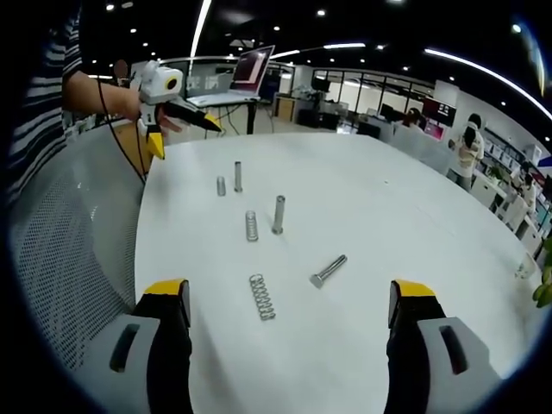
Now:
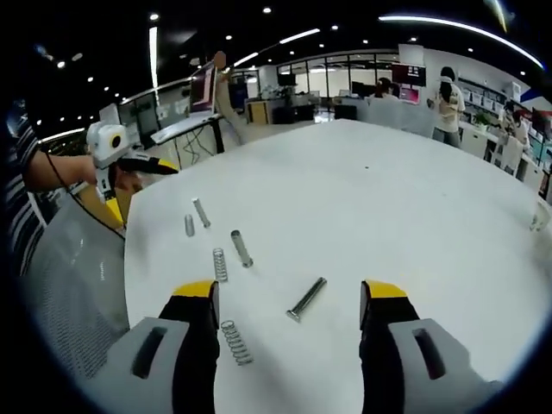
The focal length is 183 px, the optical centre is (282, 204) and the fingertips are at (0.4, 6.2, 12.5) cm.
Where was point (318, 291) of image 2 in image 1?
[339, 266]
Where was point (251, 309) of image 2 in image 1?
[277, 270]
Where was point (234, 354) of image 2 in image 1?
[259, 309]
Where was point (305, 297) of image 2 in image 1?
[328, 267]
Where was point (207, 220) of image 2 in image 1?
[240, 185]
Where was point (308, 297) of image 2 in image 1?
[330, 269]
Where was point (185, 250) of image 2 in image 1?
[214, 208]
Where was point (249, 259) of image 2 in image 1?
[280, 227]
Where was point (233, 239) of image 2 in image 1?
[277, 202]
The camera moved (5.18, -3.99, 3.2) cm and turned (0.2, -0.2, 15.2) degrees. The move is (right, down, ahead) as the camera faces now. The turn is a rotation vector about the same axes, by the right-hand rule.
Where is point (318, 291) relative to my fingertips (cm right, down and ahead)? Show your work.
Same point in image 1: (339, 266)
Lens distortion: too large to triangulate
Depth: about 18.9 cm
Right of the camera: about 4.0 cm
Down from the camera: about 9.8 cm
Offset = (right, down, depth) - fingertips = (4.0, 9.8, 18.9) - (0.4, 6.2, 12.5) = (3.6, 3.6, 6.4) cm
Would the fingertips close on that exact spot? no
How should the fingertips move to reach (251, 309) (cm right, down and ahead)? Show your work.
Same point in image 1: (277, 270)
Lens distortion: too large to triangulate
Depth: about 18.1 cm
Right of the camera: about -3.6 cm
Down from the camera: about 11.8 cm
Offset = (right, down, depth) - fingertips = (-3.6, 11.8, 18.1) - (0.4, 6.2, 12.5) = (-4.0, 5.6, 5.6) cm
Would the fingertips close on that exact spot? no
